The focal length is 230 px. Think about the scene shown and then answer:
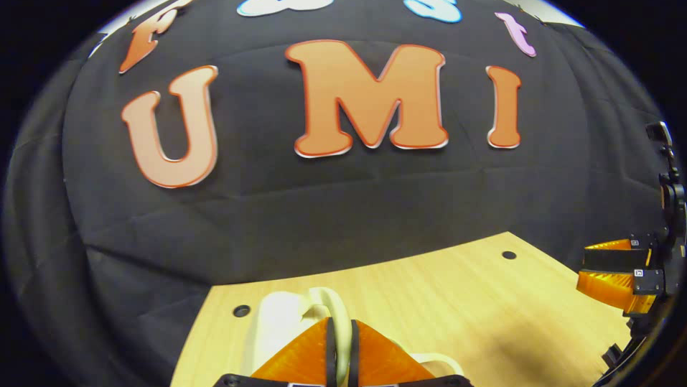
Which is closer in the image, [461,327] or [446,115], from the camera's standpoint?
[461,327]

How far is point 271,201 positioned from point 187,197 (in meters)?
0.227

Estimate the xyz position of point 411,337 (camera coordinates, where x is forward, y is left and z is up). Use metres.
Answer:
(0.385, -0.149, -0.343)

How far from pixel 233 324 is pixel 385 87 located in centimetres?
76.0

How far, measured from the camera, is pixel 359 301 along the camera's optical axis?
0.526 metres

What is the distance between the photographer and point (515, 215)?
69.9 cm

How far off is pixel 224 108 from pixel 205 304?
623mm

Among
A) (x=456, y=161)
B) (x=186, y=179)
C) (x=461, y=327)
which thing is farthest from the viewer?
(x=456, y=161)

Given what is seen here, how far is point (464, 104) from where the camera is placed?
1.694ft

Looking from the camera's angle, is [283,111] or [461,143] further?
[461,143]

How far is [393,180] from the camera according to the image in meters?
0.565

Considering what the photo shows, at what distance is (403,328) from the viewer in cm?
41.6

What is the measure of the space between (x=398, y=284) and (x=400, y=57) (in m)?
0.663

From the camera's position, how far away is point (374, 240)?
2.061 feet

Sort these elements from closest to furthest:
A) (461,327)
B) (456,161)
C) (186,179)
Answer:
(461,327) < (186,179) < (456,161)

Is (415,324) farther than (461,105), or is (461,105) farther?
(461,105)

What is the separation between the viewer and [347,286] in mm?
593

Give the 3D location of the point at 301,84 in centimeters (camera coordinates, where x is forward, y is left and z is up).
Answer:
(44.6, 8.9, 27.4)

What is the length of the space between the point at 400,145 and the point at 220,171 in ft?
1.408

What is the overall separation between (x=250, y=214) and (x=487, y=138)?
0.697 m

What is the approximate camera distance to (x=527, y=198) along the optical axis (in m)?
0.680

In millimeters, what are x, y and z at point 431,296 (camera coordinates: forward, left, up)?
(507, -232, -295)

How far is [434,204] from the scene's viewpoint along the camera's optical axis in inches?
24.17
